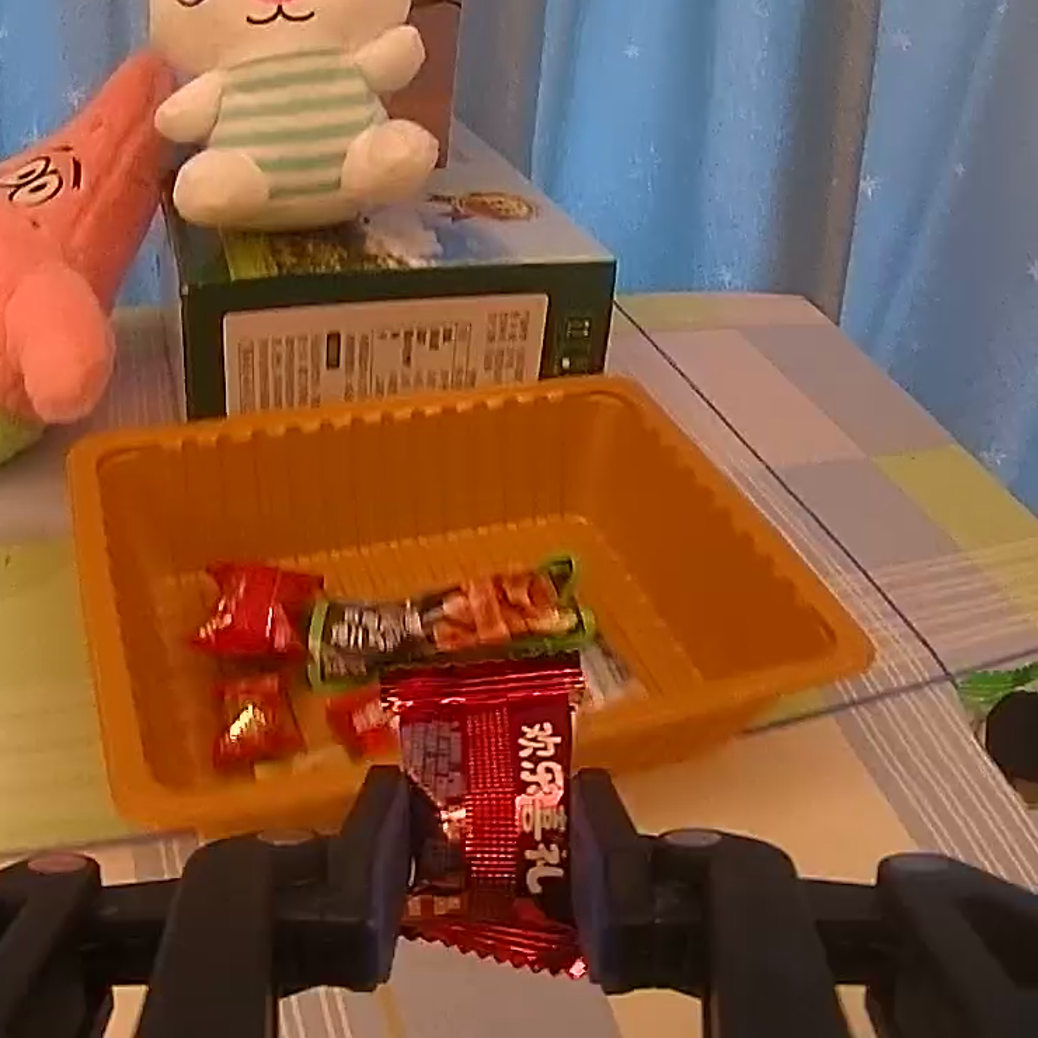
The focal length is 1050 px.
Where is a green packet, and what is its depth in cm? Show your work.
Pixel: (494, 615)
Edges: (306, 646), (576, 601)
Apparent span = √((576 − 306)² + (646 − 601)²) = 274 px
Actual span ≈ 10.9 cm
Distance = focal length × actual span / apparent span = 1050 × 10.9 / 274 = 41.8 cm
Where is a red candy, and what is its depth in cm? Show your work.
Pixel: (260, 615)
Edges: (216, 605), (306, 624)
Apparent span = √((306 − 216)² + (624 − 605)²) = 92 px
Actual span ≈ 3.7 cm
Distance = focal length × actual span / apparent span = 1050 × 3.7 / 92 = 42.2 cm
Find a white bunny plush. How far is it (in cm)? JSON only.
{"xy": [284, 7], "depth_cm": 40.3}
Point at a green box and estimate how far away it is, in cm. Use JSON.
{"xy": [470, 285], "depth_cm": 46.1}
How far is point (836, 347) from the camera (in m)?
0.72
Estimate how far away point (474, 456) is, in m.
0.49
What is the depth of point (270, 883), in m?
0.09
